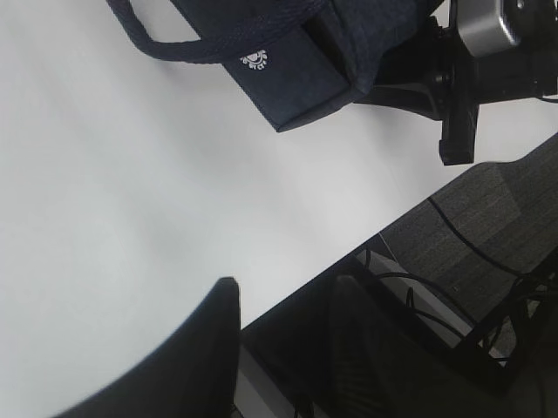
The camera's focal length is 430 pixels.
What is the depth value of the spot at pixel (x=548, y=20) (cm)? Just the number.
21.9

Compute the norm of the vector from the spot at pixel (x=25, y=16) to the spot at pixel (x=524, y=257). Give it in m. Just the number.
1.602

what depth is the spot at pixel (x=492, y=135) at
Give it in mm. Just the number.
480

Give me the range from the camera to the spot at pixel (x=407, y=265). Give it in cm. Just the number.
136.6

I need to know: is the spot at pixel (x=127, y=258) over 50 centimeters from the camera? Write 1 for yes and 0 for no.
0

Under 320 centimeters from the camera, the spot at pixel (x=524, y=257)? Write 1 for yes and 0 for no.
1

